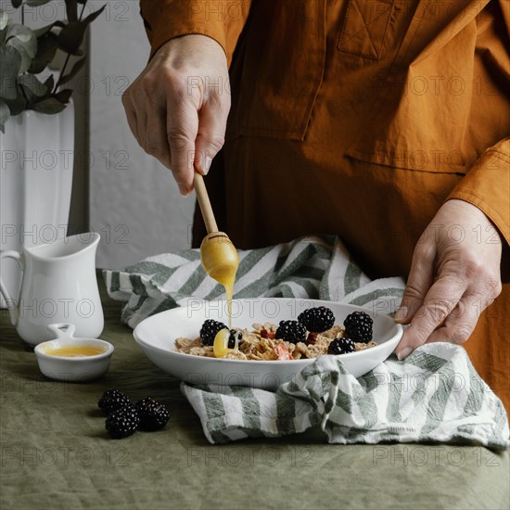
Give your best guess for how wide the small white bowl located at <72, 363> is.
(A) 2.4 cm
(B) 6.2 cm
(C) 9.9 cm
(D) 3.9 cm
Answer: B
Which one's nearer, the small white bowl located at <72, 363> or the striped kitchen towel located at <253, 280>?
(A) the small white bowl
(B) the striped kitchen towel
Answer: A
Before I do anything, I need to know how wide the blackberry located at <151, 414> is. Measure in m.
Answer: 0.023 m
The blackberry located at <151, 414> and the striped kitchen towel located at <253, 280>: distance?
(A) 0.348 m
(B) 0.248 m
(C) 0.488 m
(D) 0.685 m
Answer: A
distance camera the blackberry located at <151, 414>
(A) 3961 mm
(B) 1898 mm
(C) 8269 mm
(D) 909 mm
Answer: D
